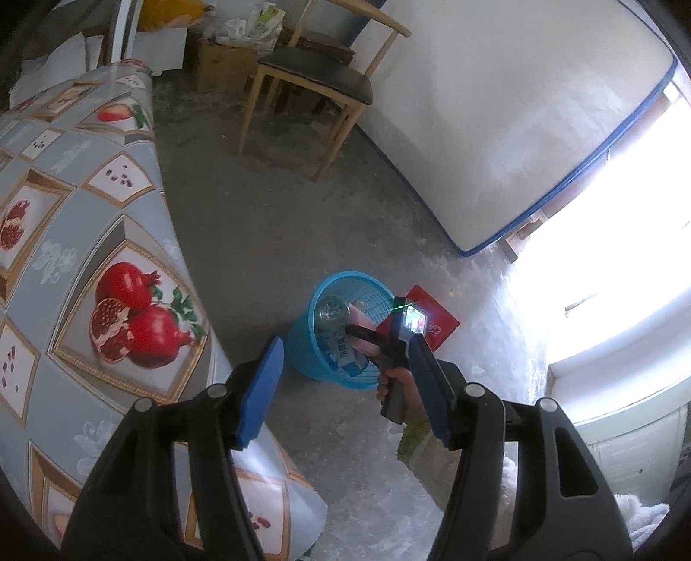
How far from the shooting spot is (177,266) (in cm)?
19.2

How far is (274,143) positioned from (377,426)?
114.0 cm

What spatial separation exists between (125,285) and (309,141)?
119.7 centimetres

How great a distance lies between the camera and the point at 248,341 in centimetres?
61.4

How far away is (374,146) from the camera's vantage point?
1388mm

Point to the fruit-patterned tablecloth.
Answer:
(87,259)

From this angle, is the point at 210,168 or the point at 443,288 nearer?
the point at 210,168

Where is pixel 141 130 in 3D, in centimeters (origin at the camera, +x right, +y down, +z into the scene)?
(-25.7, -18.0, 22.0)

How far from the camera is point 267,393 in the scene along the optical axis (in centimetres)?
9.4

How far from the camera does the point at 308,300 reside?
0.75 metres

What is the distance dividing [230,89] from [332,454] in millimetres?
1660

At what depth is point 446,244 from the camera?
123.2 centimetres

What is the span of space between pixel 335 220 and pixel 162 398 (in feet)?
2.90

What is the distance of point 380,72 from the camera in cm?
118.2

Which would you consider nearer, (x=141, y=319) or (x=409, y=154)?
(x=141, y=319)

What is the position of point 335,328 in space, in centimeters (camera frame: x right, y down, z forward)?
(-2.3, 10.6, 51.7)

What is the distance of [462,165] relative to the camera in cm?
108.8

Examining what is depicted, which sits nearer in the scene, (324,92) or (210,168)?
(324,92)

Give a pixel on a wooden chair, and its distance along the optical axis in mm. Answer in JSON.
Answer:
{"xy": [315, 86], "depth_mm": 674}
